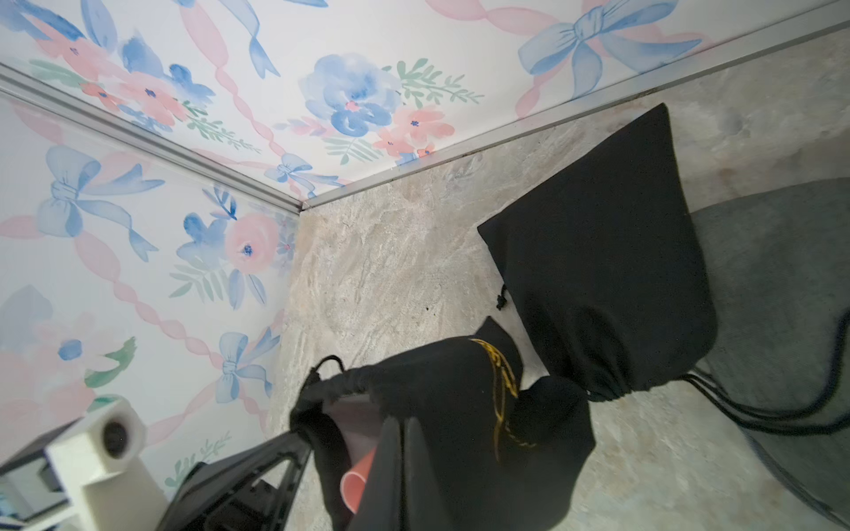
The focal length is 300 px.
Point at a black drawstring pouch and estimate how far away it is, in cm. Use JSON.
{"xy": [594, 246], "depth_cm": 25.9}
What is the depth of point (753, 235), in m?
0.219
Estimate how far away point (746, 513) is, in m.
0.227
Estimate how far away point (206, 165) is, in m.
0.629
